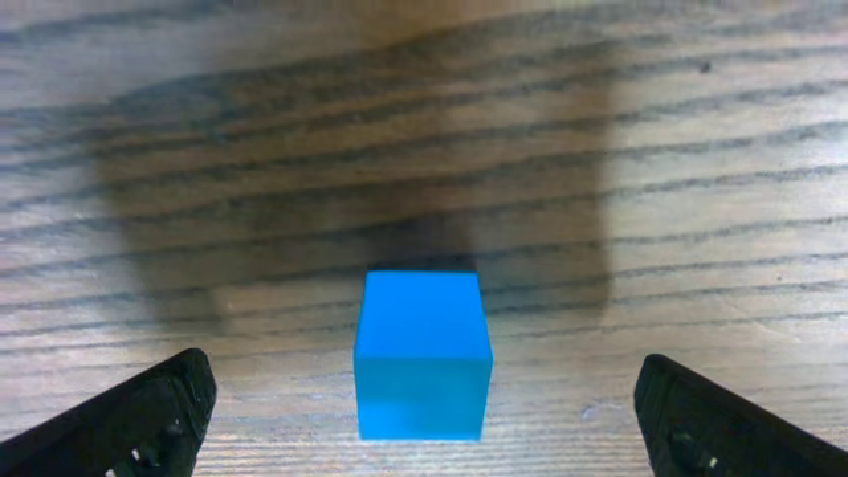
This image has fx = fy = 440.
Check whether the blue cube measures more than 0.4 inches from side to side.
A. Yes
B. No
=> A.
